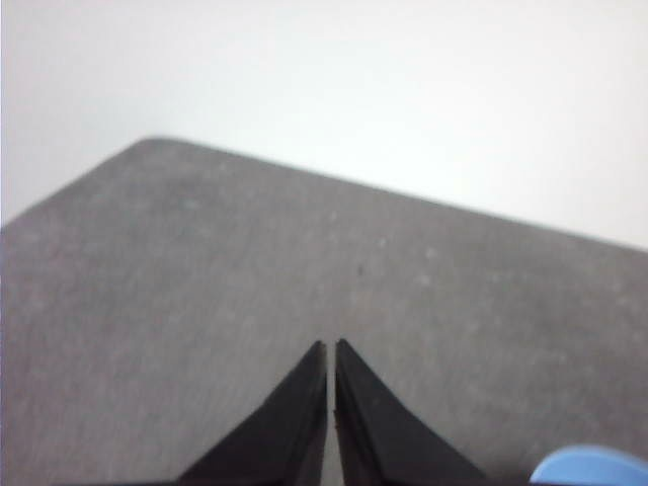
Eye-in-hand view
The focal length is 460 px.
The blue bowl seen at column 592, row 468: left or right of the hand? right
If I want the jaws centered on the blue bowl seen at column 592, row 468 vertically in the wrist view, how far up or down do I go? 15 centimetres down
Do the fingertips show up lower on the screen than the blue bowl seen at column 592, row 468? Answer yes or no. no
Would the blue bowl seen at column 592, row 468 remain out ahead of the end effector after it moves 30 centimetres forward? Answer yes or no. no
